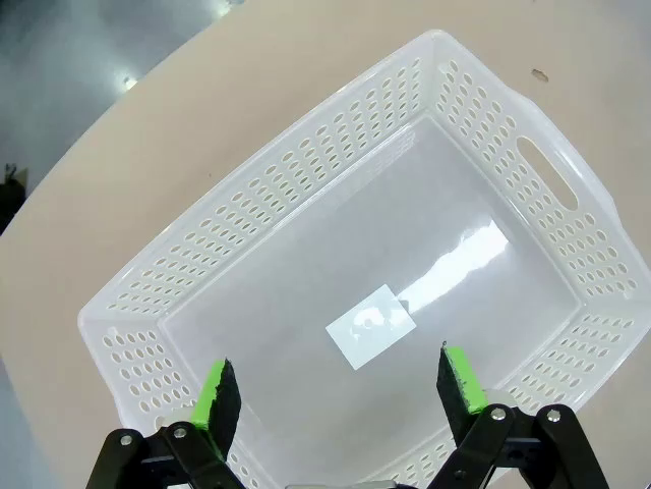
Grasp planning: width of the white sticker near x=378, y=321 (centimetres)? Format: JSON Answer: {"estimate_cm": 3.5}
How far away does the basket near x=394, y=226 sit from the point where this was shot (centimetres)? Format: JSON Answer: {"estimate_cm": 24.6}
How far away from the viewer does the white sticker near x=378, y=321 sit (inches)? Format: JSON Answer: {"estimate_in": 9.4}
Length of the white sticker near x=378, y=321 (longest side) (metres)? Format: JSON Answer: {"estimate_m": 0.051}
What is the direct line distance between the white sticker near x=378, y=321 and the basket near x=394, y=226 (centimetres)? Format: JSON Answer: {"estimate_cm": 6.4}
